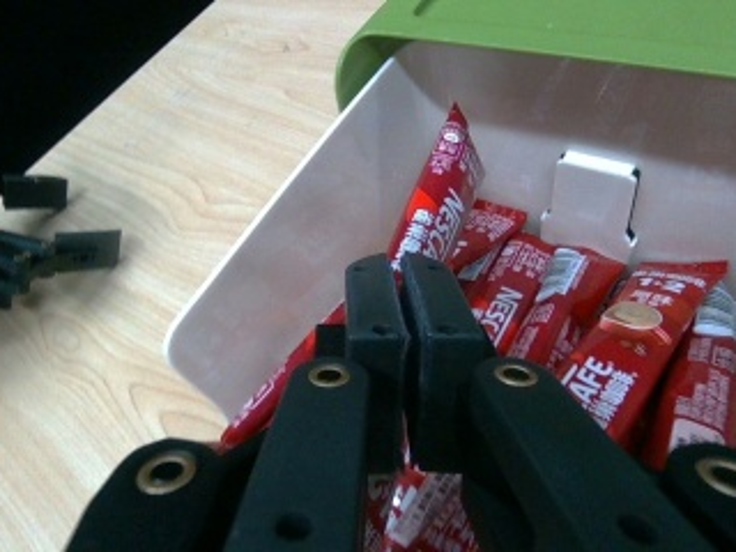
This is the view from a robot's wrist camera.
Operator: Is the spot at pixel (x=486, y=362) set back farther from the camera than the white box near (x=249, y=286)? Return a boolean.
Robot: false
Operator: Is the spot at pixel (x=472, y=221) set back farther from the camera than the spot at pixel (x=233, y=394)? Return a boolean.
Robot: true
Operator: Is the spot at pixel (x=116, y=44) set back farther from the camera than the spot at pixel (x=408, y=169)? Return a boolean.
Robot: true
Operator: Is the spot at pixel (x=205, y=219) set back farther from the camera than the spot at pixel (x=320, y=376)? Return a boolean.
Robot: true
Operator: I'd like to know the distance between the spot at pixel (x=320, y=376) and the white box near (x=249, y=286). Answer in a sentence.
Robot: It's about 7.8cm.
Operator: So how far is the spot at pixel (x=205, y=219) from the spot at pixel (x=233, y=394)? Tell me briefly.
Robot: ~19.2cm
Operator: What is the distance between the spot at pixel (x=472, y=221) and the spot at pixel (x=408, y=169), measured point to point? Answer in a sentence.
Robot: It's about 3.5cm.
